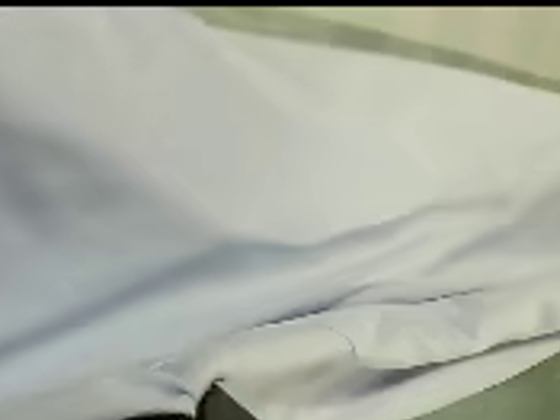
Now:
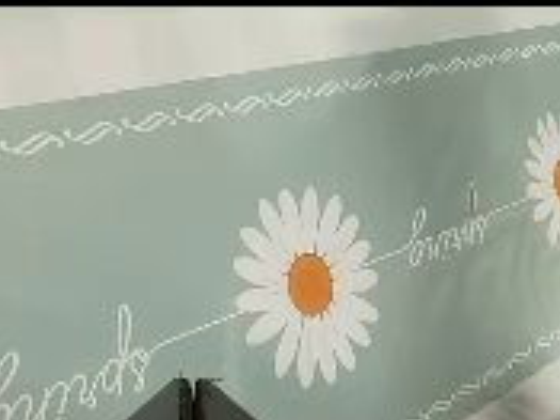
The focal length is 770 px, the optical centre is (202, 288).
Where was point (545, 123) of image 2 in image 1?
out of view
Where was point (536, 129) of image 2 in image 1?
out of view
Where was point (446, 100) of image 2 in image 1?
[547, 364]
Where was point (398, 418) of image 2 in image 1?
out of view
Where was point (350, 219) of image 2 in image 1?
out of view
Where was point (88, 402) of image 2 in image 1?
out of view
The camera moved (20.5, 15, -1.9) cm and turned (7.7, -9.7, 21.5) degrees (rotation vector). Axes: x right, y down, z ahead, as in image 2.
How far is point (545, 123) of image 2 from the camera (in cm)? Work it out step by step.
In image 1: out of view, so can't triangulate
Depth by eye: about 64.0 cm
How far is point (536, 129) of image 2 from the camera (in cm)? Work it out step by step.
In image 1: out of view, so can't triangulate
Depth by eye: about 63.0 cm
